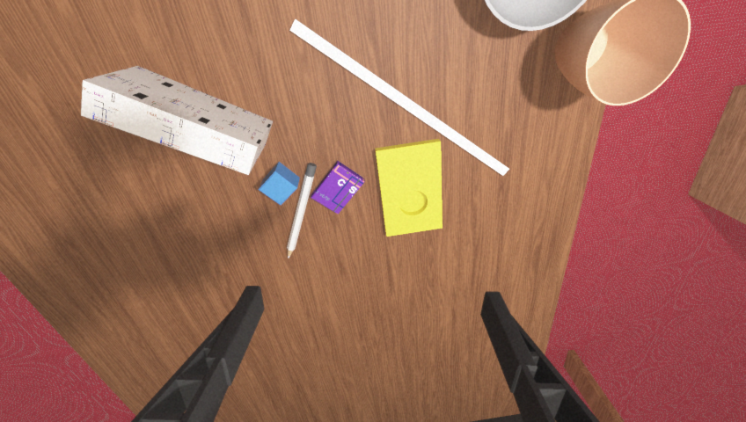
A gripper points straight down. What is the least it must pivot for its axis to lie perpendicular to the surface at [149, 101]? approximately 88 degrees
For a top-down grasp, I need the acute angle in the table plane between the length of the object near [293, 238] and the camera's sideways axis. approximately 72 degrees
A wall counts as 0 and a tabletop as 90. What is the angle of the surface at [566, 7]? approximately 24 degrees
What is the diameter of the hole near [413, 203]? approximately 3.7 cm
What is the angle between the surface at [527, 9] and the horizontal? approximately 48 degrees
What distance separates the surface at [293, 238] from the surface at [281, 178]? approximately 10.0 cm
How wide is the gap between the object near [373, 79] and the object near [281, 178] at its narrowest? approximately 13.0 cm
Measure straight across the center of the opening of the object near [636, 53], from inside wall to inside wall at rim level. approximately 8.6 cm
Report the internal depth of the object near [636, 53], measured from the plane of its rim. approximately 7.6 cm
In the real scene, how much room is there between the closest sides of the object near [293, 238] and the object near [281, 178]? approximately 0.5 cm
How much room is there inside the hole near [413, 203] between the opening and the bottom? approximately 0.9 cm
